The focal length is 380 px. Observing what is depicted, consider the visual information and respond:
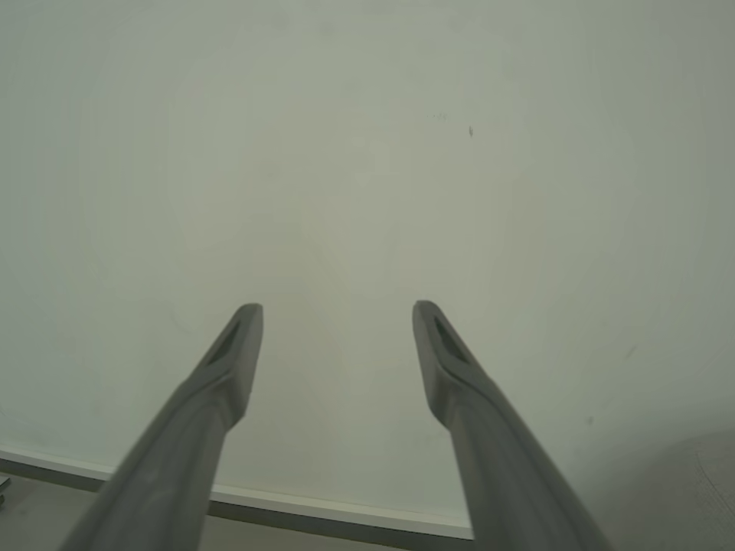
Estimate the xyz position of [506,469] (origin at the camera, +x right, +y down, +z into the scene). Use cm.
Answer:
(2.4, 3.3, 6.2)

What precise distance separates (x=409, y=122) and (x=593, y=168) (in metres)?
0.180

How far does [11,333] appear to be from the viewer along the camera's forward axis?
1.873 feet

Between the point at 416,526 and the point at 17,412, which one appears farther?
the point at 17,412

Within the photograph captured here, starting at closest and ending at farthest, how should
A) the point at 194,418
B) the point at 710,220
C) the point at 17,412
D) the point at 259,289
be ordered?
the point at 194,418, the point at 710,220, the point at 259,289, the point at 17,412

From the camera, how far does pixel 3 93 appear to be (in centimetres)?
46.7

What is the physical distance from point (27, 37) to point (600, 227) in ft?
2.260

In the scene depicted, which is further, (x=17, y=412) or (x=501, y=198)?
(x=17, y=412)

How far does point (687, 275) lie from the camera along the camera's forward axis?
1.218 ft

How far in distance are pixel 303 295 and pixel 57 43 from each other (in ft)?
1.381

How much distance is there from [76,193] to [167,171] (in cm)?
14.9

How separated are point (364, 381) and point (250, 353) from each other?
0.392m

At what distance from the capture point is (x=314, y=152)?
0.413 metres

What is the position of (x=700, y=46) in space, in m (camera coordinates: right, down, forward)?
(0.281, -0.194, 0.328)

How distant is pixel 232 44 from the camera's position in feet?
1.320

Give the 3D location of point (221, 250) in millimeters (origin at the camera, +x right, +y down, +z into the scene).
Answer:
(-182, -31, 463)

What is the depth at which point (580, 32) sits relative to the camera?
0.344 metres

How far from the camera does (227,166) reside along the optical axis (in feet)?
1.429

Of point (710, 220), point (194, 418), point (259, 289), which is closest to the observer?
point (194, 418)

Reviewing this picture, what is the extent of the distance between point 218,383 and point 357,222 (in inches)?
13.97

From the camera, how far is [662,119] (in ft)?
1.137

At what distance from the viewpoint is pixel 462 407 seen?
0.077 meters

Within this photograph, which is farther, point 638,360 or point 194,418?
point 638,360
